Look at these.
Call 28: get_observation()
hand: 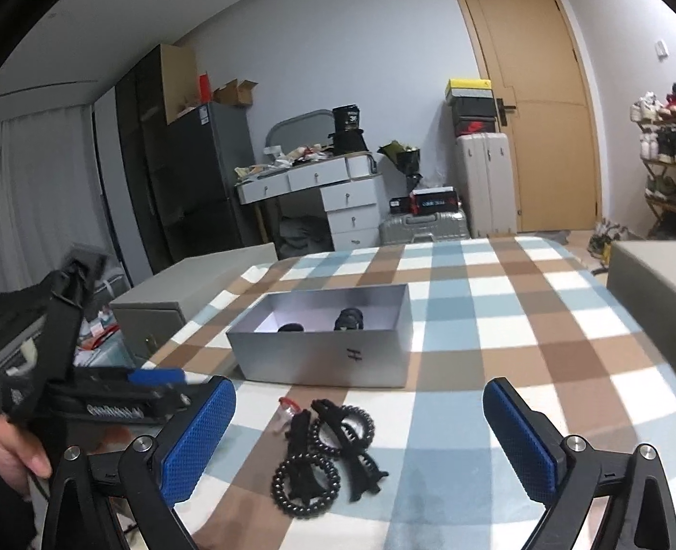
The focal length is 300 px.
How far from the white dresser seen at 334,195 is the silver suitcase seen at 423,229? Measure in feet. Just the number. 2.0
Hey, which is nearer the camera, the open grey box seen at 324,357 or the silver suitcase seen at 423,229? open grey box
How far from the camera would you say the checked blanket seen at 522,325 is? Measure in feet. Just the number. 1.0
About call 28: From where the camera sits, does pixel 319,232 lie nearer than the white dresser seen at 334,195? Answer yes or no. No.
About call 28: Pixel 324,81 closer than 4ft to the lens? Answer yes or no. No.
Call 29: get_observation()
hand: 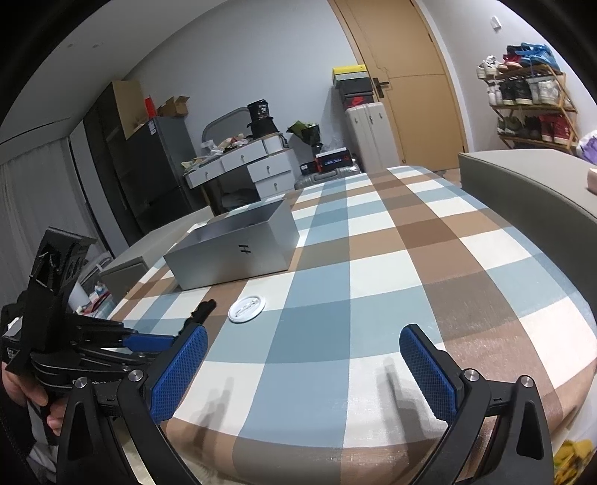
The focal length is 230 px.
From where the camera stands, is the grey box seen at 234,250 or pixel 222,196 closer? grey box seen at 234,250
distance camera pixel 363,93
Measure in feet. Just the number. 4.5
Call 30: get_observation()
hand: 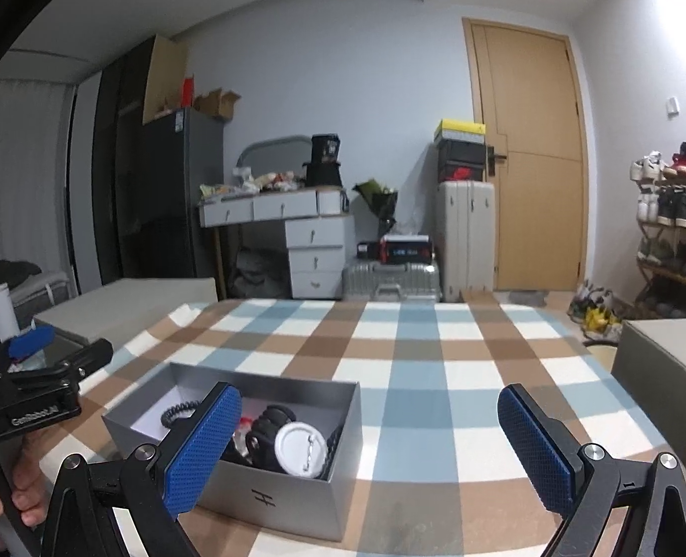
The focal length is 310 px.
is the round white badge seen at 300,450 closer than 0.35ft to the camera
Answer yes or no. No.
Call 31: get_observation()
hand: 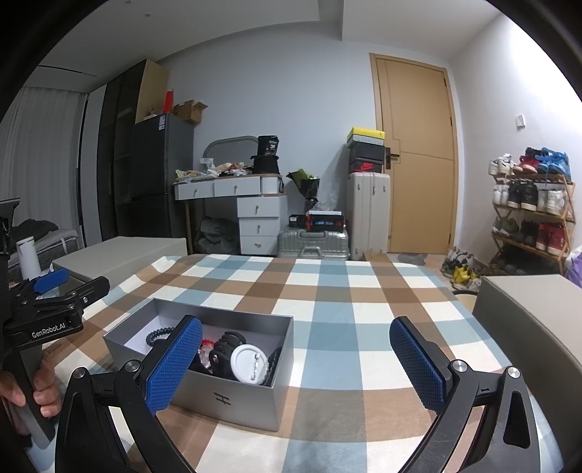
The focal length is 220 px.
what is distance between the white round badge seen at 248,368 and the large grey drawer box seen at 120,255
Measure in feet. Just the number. 1.7
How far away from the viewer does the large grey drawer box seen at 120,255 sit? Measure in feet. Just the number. 1.5
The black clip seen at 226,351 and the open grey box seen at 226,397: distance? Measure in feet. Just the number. 0.2
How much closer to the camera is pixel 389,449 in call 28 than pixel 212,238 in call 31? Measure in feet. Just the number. 5.6
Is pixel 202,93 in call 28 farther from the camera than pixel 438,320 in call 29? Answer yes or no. Yes.
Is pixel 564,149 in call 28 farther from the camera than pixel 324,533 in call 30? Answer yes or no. Yes.
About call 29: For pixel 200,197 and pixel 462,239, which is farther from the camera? pixel 200,197
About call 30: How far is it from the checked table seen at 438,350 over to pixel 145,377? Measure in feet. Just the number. 1.3
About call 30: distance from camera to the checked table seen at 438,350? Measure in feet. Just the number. 1.3
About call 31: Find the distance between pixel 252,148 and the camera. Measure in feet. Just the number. 6.3
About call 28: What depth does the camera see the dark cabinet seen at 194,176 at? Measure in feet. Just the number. 6.6
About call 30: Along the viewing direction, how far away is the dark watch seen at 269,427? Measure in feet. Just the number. 0.6
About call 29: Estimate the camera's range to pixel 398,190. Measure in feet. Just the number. 1.3
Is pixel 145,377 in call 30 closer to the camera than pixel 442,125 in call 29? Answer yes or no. Yes.
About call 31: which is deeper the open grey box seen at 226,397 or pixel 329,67 pixel 329,67
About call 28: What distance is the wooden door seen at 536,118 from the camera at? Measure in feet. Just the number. 5.2
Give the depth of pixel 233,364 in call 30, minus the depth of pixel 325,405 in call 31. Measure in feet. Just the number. 0.7
